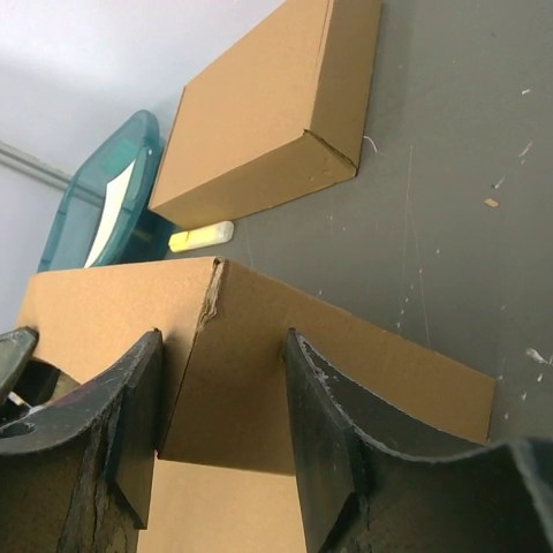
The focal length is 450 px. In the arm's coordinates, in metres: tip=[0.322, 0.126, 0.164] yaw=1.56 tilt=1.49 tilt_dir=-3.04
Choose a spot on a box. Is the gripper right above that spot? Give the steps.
Box: pixel (224, 317)
Spot straight below the gripper: (229, 341)
Error right in the image ≈ 0.010 m
Error up in the image ≈ 0.001 m
Image right, in the arm's axes = (cos(yaw), sin(yaw)) = (cos(1.56), sin(1.56)) = (0.011, 1.000)
Image up, in the arm's axes = (-sin(yaw), cos(yaw)) = (-1.000, 0.011)
Move = error right × image right + error up × image up = 0.010 × (0.011, 1.000) + 0.001 × (-1.000, 0.011) = (-0.001, 0.010) m
Target = tip + move = (0.322, 0.126) + (-0.001, 0.010) = (0.321, 0.136) m
Length of the move = √((-0.001)² + 0.010²) = 0.010 m
Lined up (within 0.02 m)? 0.010 < 0.02, so yes
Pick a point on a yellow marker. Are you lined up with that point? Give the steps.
Yellow marker: pixel (219, 233)
Spot straight below the gripper: (229, 341)
Error right in the image ≈ -0.201 m
Error up in the image ≈ 0.238 m
Image right, in the arm's axes = (cos(yaw), sin(yaw)) = (cos(1.56), sin(1.56)) = (0.011, 1.000)
Image up, in the arm's axes = (-sin(yaw), cos(yaw)) = (-1.000, 0.011)
Move = error right × image right + error up × image up = -0.201 × (0.011, 1.000) + 0.238 × (-1.000, 0.011) = (-0.240, -0.198) m
Target = tip + move = (0.322, 0.126) + (-0.240, -0.198) = (0.082, -0.072) m
Length of the move = √((-0.240)² + (-0.198)²) = 0.311 m
Lined up (within 0.02 m)? 0.311 ≥ 0.02, so no
